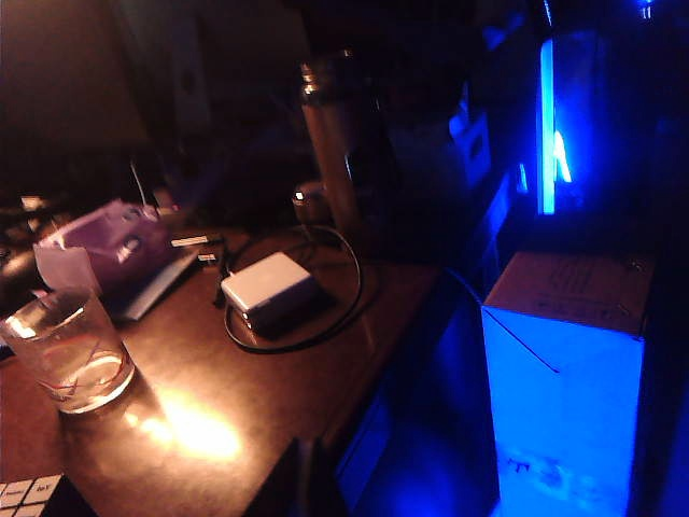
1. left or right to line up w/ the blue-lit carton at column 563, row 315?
Pretty sure it's right.
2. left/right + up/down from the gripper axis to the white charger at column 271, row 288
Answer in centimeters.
To line the gripper up with the white charger at column 271, row 288 in its own frame, it should move 7.9 cm to the left and 20.6 cm down.
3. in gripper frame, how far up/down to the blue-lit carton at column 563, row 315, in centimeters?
The up/down offset of the blue-lit carton at column 563, row 315 from the tool axis, in the tool frame, is 14.6 cm down.
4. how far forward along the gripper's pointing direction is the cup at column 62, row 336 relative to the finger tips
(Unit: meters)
0.250 m or so.
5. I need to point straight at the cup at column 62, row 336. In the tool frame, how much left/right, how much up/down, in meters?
The sideways and vertical offset from the gripper's axis to the cup at column 62, row 336 is 0.238 m to the left and 0.191 m down.
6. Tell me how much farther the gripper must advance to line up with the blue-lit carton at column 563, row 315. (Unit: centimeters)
I'd say 23.1 cm.
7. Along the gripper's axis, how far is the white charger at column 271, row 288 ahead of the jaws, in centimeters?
I'd say 34.4 cm.
